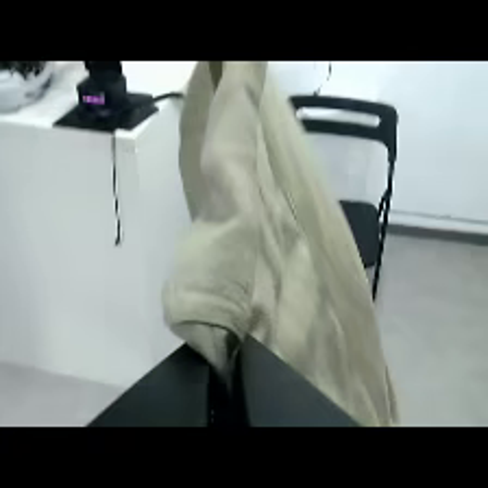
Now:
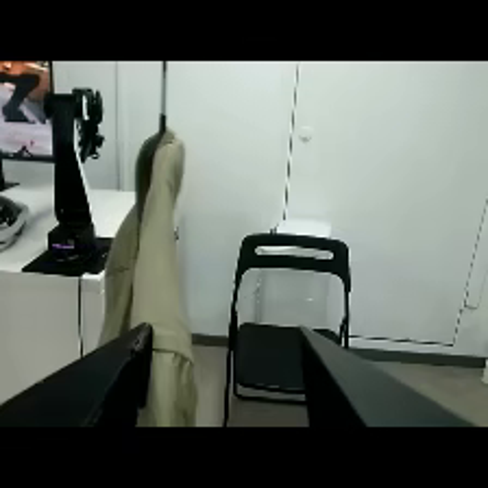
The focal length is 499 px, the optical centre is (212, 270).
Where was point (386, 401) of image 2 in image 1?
on the gripper
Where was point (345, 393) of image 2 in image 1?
on the gripper
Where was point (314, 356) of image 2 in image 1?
on the gripper
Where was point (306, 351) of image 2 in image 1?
on the gripper
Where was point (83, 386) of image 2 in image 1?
on the gripper
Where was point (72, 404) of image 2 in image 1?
on the gripper
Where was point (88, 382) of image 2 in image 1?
on the gripper
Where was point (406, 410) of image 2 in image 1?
on the gripper
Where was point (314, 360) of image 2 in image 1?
on the gripper
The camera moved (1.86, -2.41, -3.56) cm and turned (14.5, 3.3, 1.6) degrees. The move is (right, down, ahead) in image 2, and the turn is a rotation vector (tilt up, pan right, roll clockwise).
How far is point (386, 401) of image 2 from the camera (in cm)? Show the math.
Same point in image 1: it moves with the camera, so can't triangulate
Depth by eye ~ 13.3 cm
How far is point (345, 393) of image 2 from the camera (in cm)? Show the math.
Same point in image 1: it moves with the camera, so can't triangulate
Depth by eye ~ 14.2 cm
